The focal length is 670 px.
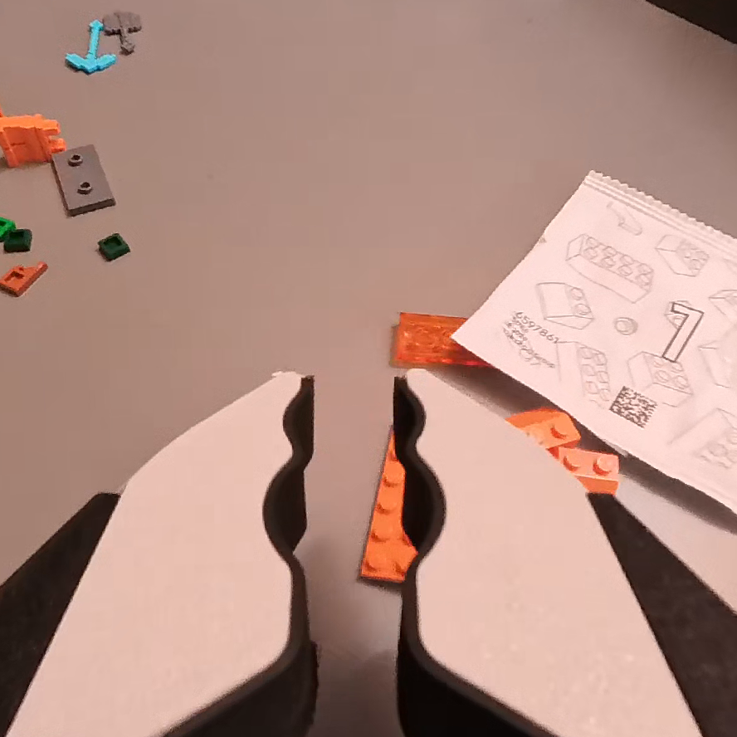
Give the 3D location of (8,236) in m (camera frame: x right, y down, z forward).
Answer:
(-0.124, -0.043, 0.230)

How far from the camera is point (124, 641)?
0.070 meters

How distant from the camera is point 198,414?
0.196 m

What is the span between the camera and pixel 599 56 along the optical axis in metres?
0.310

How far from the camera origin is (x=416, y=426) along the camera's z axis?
0.368 feet

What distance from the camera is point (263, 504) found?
3.57 inches

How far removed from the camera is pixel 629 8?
0.332 meters

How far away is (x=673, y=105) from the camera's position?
0.290m

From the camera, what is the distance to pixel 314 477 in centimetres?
18.6

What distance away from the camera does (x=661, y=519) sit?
0.182 meters
